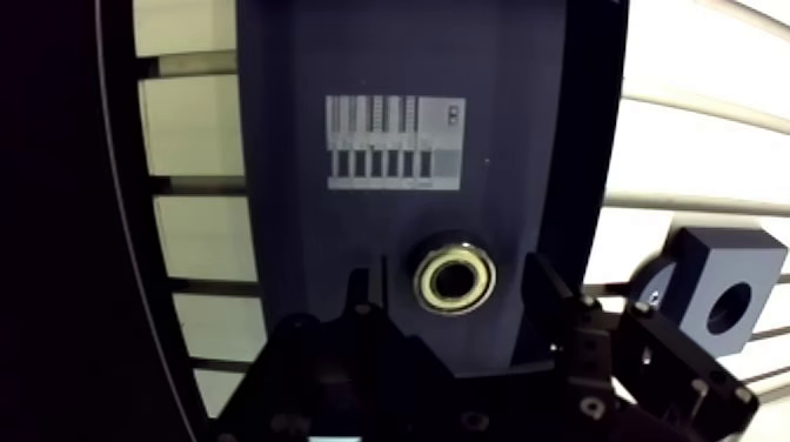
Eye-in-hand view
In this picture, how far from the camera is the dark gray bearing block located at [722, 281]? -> roughly 17.8cm
